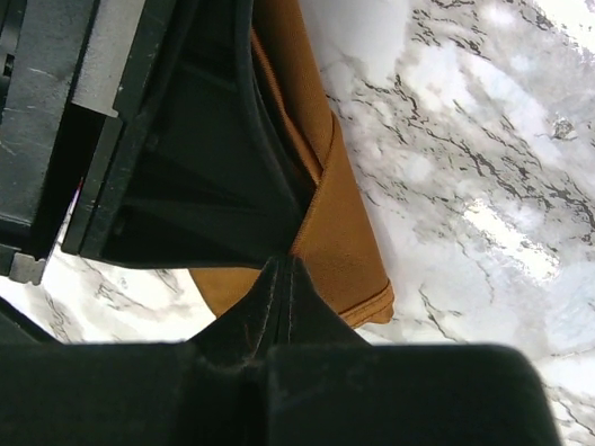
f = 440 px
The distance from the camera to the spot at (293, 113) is 14.6 cm.
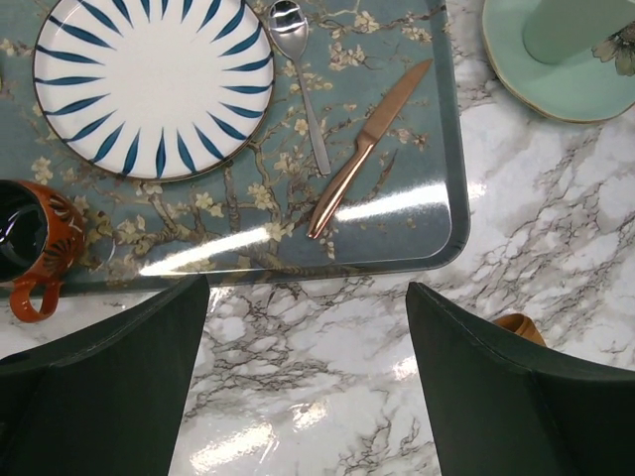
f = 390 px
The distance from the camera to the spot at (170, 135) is 33.9 cm.
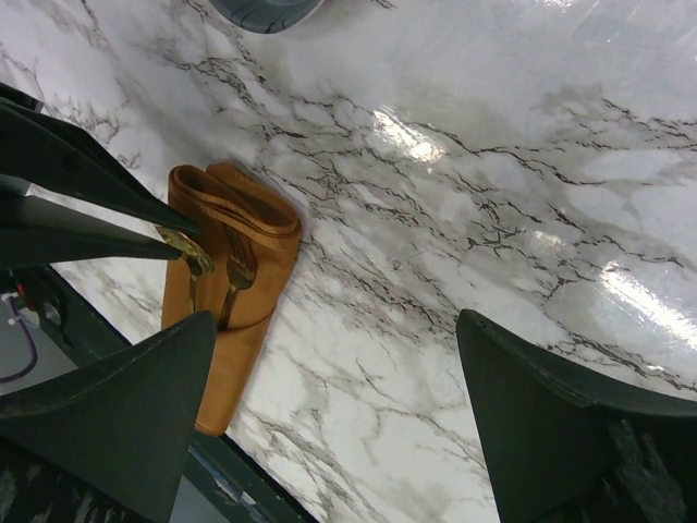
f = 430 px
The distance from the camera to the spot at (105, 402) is 8.3 cm.
